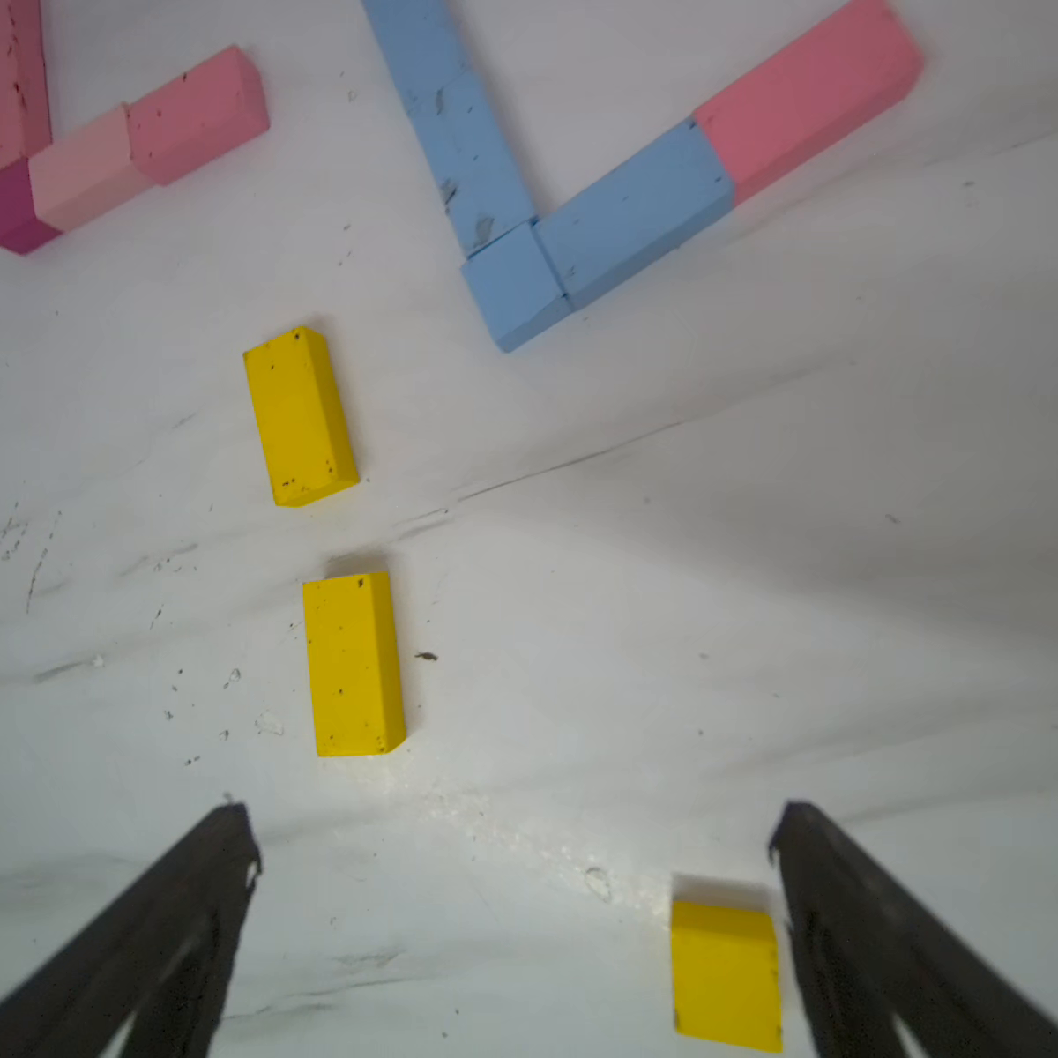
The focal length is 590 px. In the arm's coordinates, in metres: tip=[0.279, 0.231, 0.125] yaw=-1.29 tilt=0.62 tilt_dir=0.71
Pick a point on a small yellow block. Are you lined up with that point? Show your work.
Small yellow block: pixel (349, 648)
Where the gripper would land, going straight down: (606, 698)
Error right in the image ≈ -0.091 m
Error up in the image ≈ 0.014 m
Image right, in the arm's axes = (cos(yaw), sin(yaw)) = (cos(-1.29), sin(-1.29)) = (0.277, -0.961)
Image up, in the arm's axes = (-sin(yaw), cos(yaw)) = (0.961, 0.277)
Move = error right × image right + error up × image up = -0.091 × (0.277, -0.961) + 0.014 × (0.961, 0.277) = (-0.012, 0.091) m
New position = tip + move = (0.279, 0.231) + (-0.012, 0.091) = (0.267, 0.322) m
Distance to move = √((-0.012)² + 0.091²) = 0.092 m
Lined up (within 0.02 m)? 0.092 ≥ 0.02, so no
